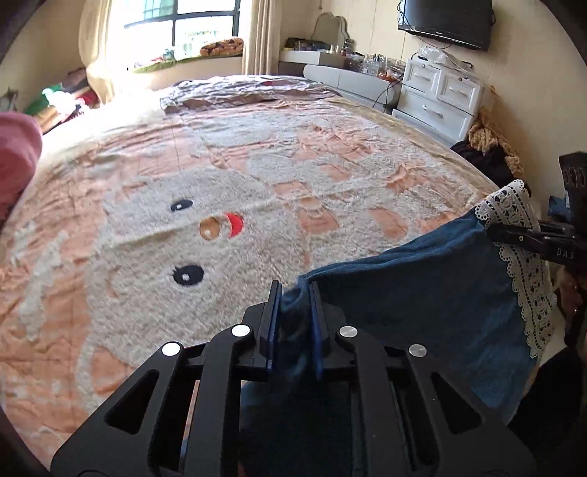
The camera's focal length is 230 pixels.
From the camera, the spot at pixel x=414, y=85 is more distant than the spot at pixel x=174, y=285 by thirty-four inches.
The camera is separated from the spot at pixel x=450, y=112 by thirty-six inches.
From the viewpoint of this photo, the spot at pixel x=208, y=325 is six inches away.
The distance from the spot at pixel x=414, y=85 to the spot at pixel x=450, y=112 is twelve inches.
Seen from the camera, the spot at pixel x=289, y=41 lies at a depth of eighty-one inches.
